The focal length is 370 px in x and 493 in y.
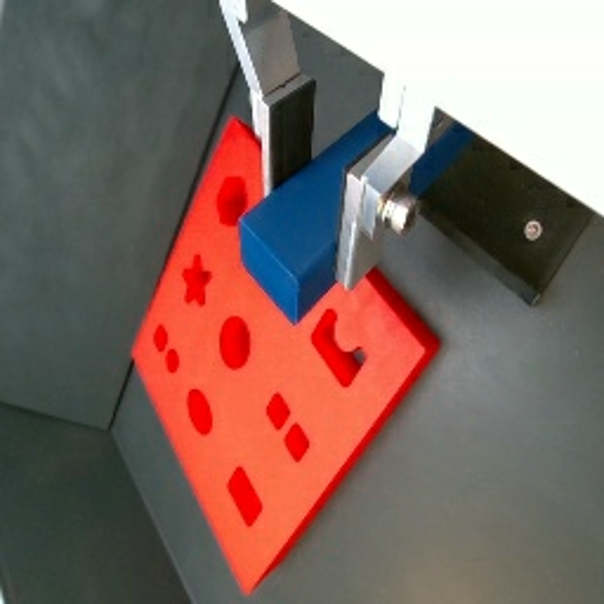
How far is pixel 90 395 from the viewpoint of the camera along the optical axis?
499mm

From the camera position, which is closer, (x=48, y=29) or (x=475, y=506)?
(x=475, y=506)

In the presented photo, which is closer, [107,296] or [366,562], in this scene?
[366,562]

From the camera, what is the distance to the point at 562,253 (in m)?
0.235

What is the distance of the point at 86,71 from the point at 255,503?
36.3 centimetres

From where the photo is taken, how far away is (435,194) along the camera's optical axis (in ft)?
0.914

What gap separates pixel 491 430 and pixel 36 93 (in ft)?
1.563

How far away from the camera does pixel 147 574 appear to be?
16.99 inches

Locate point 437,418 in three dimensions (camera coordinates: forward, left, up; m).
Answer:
(0.284, -0.110, -0.066)

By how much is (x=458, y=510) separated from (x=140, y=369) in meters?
0.328

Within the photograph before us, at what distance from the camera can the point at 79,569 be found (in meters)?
0.411

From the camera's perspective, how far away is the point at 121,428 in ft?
1.682

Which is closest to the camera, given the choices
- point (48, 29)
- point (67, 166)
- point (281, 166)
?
point (281, 166)

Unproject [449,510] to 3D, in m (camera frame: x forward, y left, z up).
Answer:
(0.278, -0.117, -0.117)

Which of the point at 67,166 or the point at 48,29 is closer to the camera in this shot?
the point at 48,29

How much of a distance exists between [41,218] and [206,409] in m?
0.251

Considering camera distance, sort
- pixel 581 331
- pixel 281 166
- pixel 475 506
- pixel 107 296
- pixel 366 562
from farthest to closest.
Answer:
pixel 107 296 > pixel 366 562 > pixel 475 506 > pixel 581 331 > pixel 281 166

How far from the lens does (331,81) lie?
334 millimetres

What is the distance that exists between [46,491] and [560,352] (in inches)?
21.30

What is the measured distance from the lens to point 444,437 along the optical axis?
0.921 ft

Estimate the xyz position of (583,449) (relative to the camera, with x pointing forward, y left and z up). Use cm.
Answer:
(23.5, -18.5, -7.0)

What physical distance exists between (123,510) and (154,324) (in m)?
0.206

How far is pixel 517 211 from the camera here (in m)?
0.249
